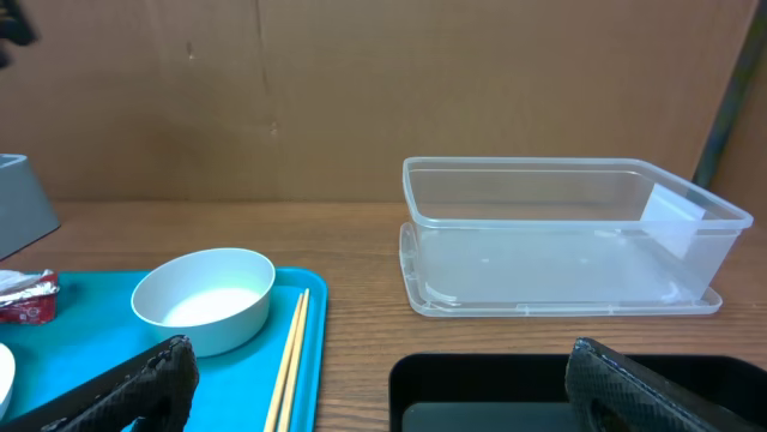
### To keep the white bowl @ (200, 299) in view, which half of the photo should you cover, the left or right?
right

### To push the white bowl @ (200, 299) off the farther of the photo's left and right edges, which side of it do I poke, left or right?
left

